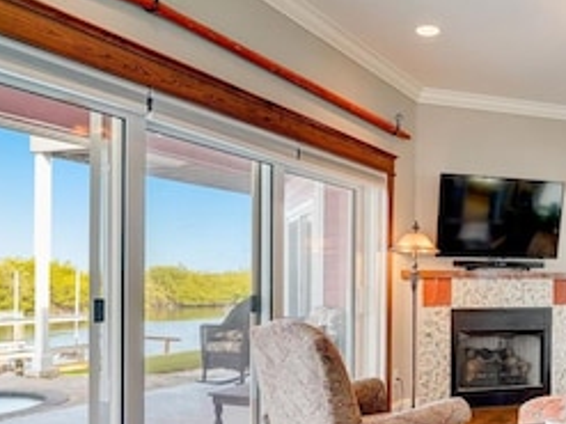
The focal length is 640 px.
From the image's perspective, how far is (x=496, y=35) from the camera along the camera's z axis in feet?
14.4

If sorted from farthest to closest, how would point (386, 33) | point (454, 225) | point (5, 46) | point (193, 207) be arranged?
1. point (454, 225)
2. point (386, 33)
3. point (193, 207)
4. point (5, 46)

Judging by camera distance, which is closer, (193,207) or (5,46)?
(5,46)

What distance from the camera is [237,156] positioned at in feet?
12.8

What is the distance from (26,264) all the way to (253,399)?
1.55 metres

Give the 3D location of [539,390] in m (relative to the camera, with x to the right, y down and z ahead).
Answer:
(2.36, 1.65, 5.45)

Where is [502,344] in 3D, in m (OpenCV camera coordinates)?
(2.04, 1.23, 5.58)

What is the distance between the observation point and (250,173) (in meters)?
4.02

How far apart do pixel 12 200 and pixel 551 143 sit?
474 cm

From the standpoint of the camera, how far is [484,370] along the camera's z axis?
217 inches

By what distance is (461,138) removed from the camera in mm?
5755

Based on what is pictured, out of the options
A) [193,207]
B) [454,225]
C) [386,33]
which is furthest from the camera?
[454,225]

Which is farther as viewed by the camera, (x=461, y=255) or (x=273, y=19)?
(x=461, y=255)

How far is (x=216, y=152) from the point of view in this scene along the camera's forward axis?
3795mm

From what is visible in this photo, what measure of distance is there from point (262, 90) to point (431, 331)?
2607 millimetres

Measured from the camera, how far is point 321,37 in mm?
4445

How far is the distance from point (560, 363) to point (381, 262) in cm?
205

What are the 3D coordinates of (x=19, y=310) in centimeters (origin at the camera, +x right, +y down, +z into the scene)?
(-103, 42, 293)

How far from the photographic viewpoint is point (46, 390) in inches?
118

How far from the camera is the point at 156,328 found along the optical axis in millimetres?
3362

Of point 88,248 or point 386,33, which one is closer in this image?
point 88,248

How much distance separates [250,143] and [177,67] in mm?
656

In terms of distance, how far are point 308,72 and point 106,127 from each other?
5.11ft
